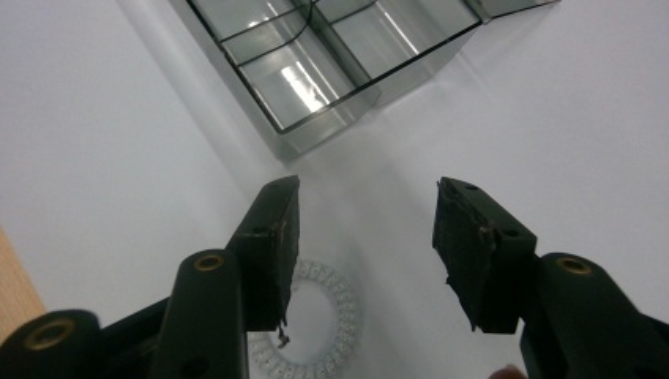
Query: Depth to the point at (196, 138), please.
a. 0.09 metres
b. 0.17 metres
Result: b
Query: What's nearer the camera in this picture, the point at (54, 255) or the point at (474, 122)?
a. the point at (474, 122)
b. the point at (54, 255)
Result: b
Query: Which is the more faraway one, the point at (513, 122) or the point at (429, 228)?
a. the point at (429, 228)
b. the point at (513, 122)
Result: b
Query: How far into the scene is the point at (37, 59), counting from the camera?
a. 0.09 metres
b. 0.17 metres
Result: b
